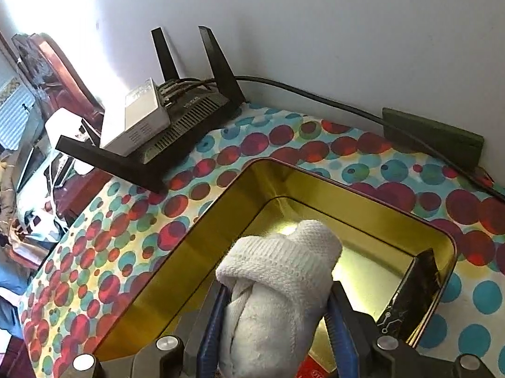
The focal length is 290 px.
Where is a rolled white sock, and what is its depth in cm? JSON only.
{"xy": [280, 300], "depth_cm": 9.6}
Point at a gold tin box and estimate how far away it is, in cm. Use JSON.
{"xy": [201, 244], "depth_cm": 20.0}
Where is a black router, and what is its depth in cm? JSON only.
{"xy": [182, 118], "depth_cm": 31.5}
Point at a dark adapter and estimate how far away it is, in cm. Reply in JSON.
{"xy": [434, 136], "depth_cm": 21.7}
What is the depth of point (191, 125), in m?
0.310
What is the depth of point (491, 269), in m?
0.160
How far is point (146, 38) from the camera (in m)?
0.383
